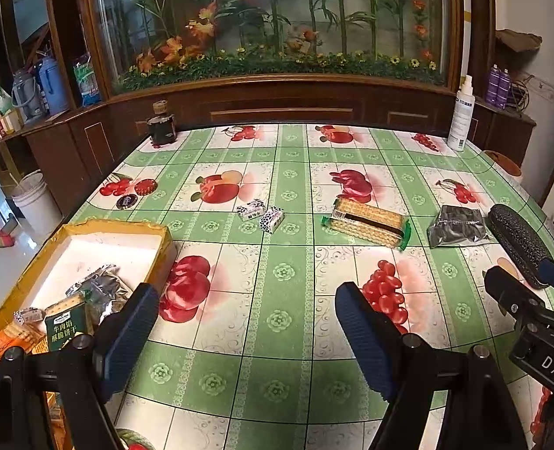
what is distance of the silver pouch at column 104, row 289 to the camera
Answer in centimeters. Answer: Somewhere near 23.1 cm.
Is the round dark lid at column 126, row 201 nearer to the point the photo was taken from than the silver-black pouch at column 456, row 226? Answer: Nope
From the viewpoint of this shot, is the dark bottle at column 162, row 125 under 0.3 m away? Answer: Nope
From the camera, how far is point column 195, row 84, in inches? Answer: Depth: 41.6 in.
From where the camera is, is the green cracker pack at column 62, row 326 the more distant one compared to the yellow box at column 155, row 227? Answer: Nope
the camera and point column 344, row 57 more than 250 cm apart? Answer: Nope
